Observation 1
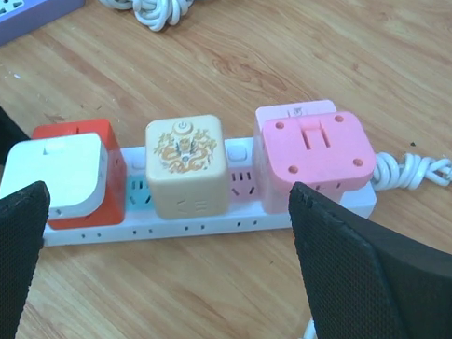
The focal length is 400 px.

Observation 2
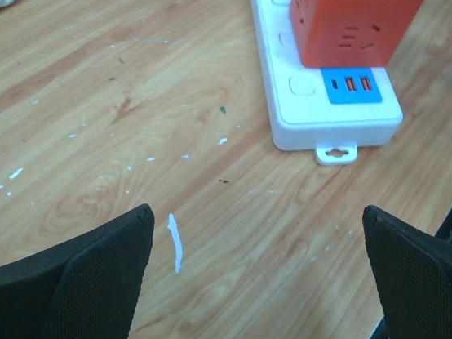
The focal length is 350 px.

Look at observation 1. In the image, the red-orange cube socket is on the left.
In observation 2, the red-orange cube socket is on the right.
